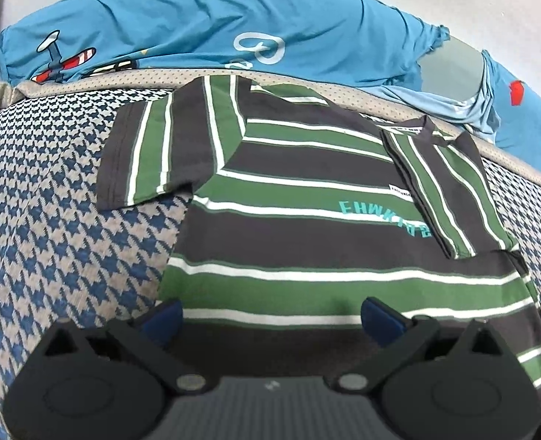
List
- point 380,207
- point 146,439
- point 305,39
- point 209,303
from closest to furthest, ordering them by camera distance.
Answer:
point 146,439 < point 209,303 < point 380,207 < point 305,39

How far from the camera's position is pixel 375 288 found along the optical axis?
0.176m

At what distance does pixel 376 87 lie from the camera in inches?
13.75

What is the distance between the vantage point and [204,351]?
0.136m

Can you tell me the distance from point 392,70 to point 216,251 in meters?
0.359

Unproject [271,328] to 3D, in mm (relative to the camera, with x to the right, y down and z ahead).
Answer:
(1, 63, 152)

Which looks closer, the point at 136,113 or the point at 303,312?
the point at 303,312

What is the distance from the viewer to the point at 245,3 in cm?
29.9

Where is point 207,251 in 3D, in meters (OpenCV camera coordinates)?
(-0.042, 0.021, 0.179)

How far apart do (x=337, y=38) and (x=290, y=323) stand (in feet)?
1.228

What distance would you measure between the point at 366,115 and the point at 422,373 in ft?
1.188

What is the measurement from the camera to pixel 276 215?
207 mm

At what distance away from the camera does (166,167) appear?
230 millimetres

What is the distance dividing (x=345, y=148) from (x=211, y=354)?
0.742ft

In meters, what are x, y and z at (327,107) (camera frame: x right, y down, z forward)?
(0.069, -0.137, 0.309)

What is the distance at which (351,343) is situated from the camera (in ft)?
0.491

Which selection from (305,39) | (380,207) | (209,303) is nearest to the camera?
(209,303)

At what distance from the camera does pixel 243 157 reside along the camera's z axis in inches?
9.43

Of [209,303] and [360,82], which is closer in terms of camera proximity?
[209,303]

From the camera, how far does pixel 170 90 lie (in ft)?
1.118

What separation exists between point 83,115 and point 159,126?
0.130m

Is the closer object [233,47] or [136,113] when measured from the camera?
[136,113]

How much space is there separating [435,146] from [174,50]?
1.285ft
